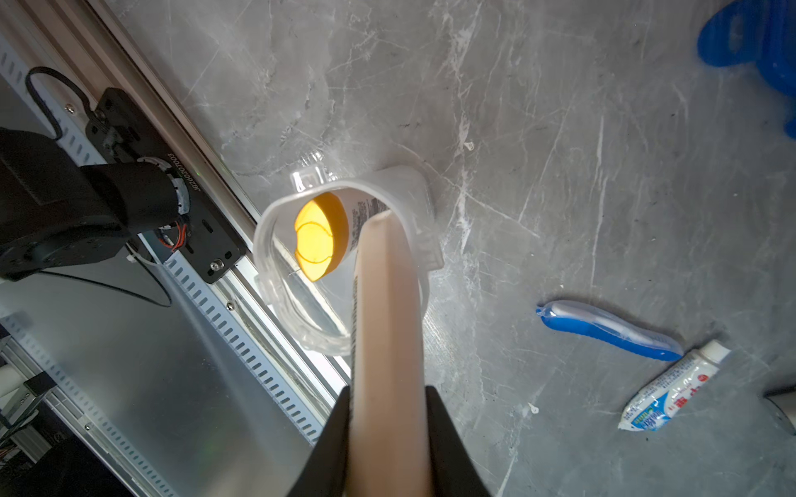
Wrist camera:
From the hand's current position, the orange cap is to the left.
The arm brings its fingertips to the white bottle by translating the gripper 0.1 centimeters to the left, 3.2 centimeters up and 0.0 centimeters back.
